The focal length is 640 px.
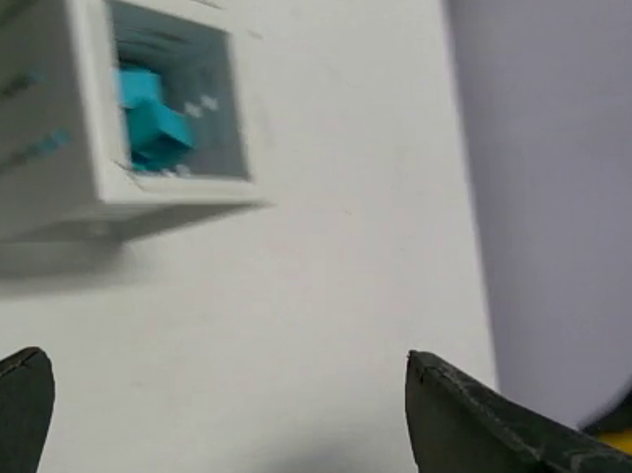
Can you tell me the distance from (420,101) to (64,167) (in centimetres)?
58.1

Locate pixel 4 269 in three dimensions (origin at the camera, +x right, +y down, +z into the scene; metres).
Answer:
(-0.172, 0.018, 0.335)

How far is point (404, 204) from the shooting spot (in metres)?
0.704

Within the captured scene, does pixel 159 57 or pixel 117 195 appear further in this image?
pixel 159 57

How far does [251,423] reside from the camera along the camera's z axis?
0.466 m

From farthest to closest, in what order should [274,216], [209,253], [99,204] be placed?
1. [274,216]
2. [209,253]
3. [99,204]

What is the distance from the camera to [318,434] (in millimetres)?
525

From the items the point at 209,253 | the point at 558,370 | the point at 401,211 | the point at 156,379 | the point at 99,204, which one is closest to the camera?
the point at 99,204

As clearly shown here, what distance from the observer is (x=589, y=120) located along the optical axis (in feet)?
2.712

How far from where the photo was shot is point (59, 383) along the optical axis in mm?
348

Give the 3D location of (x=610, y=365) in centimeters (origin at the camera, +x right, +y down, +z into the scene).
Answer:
(35.6, 15.8, 79.9)

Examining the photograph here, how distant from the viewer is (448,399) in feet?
0.385

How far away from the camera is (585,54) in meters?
0.833

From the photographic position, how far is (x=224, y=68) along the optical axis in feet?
1.055

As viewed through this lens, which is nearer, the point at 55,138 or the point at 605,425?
the point at 55,138

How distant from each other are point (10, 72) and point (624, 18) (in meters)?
0.750

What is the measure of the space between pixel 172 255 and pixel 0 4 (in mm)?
198

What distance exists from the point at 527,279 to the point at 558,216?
0.290 ft

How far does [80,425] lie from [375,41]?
0.520 meters

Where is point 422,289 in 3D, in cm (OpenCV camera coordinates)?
(11.4, 5.8, 70.4)

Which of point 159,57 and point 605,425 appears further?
point 159,57

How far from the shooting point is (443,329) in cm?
72.7

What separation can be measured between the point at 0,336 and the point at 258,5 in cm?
36.2
